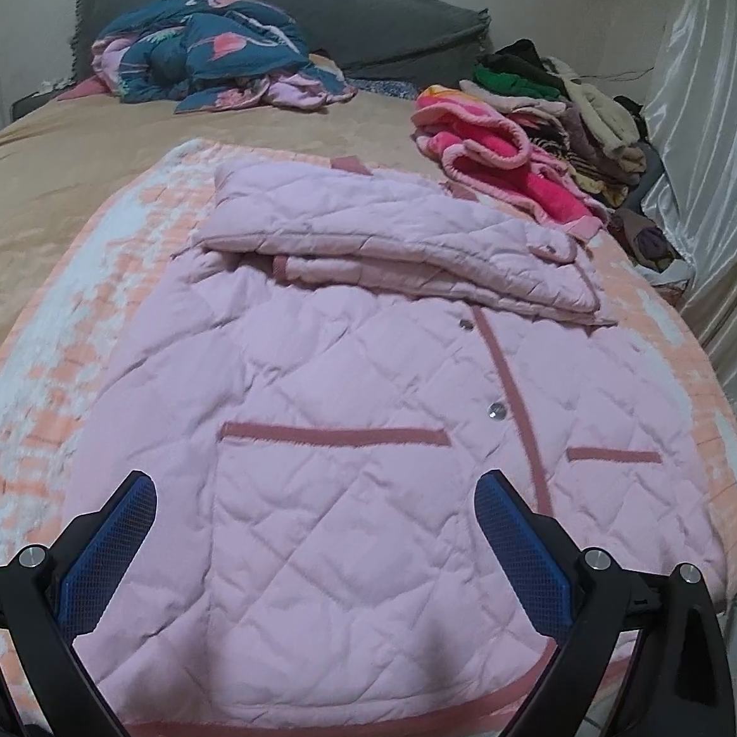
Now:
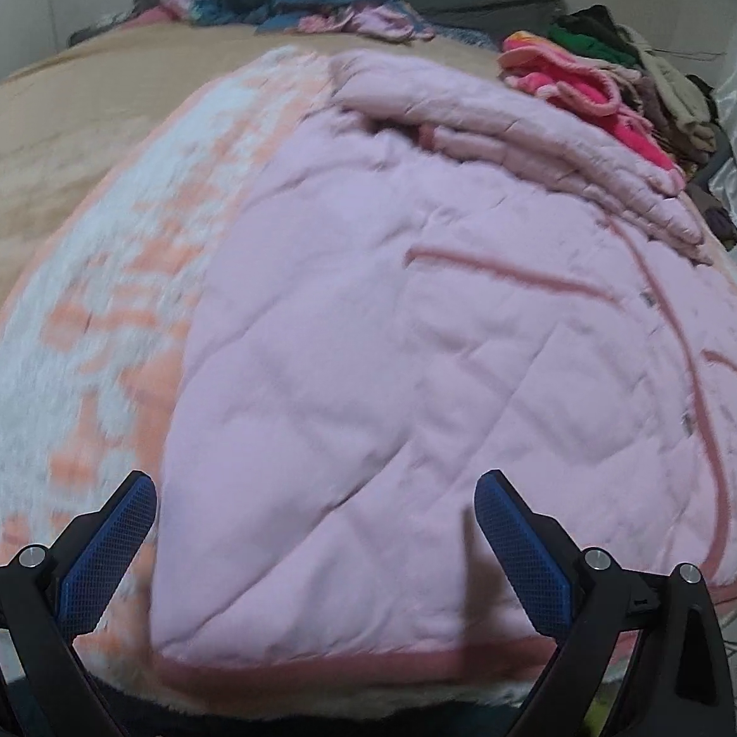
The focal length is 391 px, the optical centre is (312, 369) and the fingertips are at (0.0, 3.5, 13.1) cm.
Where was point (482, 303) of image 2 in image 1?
[269, 482]
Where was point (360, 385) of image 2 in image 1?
[164, 557]
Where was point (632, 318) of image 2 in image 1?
[462, 447]
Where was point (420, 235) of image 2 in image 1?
[240, 405]
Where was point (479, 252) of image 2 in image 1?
[285, 420]
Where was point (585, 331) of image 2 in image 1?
[383, 485]
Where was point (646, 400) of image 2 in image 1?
[455, 535]
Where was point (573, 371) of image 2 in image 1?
[358, 528]
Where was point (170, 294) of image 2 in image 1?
[55, 465]
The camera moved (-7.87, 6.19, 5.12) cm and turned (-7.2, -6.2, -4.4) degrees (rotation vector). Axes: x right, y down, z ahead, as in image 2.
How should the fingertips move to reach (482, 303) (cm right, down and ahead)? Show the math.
In image 1: (269, 482)
Lens distortion: too large to triangulate
Estimated depth: about 16.6 cm
Right of the camera: about 7.8 cm
Down from the camera: about -3.0 cm
From the fingertips = (right, down, depth) - fingertips = (7.8, -3.0, 16.6) - (0.0, 3.5, 13.1) = (7.8, -6.5, 3.5) cm
Between the fingers? no
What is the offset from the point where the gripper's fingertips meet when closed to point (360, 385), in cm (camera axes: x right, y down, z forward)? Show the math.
In image 1: (164, 557)
Lens distortion: too large to triangulate
Estimated depth: about 13.8 cm
Right of the camera = (x - centre x) * depth / focal length = (360 - 312) * 13.8 / 391 = 1.7 cm
Down from the camera = (y - centre y) * depth / focal length = (385 - 369) * 13.8 / 391 = 0.6 cm
From the fingertips = (right, down, depth) - fingertips = (1.7, 0.6, 13.8) - (0.0, 3.5, 13.1) = (1.7, -2.9, 0.7) cm
Between the fingers? no
